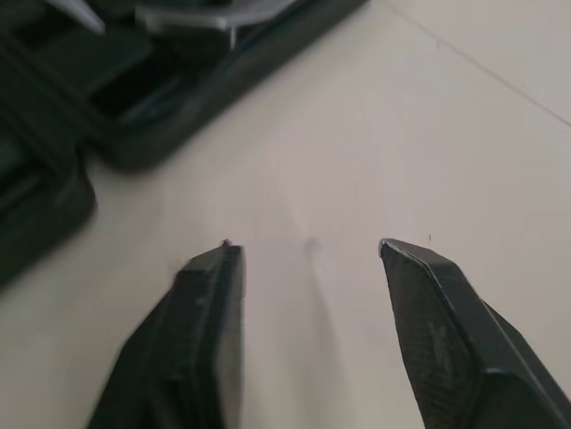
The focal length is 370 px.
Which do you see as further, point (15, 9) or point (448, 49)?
point (448, 49)

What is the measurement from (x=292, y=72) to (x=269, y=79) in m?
0.014

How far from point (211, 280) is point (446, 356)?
45mm

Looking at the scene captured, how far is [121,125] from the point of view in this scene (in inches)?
5.58

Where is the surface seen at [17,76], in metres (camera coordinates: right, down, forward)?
(-0.106, -0.055, 0.145)

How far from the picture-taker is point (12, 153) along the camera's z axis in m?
0.139

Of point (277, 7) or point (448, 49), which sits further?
point (448, 49)

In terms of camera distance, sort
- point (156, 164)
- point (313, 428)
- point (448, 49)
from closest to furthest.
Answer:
1. point (313, 428)
2. point (156, 164)
3. point (448, 49)

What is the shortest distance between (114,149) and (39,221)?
0.036 m

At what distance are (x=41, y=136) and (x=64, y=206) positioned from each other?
0.031 meters

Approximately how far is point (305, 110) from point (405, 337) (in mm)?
132

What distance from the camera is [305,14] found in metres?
0.175

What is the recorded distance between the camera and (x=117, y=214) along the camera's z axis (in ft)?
0.492

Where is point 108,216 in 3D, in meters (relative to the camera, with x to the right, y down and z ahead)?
(-0.072, 0.001, 0.149)

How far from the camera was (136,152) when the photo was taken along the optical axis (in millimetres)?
142

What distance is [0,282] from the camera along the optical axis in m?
0.124

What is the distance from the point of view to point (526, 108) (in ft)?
0.680

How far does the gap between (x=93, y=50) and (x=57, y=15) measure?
0.025m

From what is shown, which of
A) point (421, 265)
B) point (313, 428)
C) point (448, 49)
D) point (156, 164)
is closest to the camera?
point (421, 265)

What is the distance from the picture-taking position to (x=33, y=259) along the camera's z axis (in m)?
0.128

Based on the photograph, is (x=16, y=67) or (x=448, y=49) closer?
(x=16, y=67)

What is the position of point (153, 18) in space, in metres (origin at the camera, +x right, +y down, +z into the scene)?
(-0.059, -0.087, 0.163)

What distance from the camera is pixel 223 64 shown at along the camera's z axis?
6.19 inches
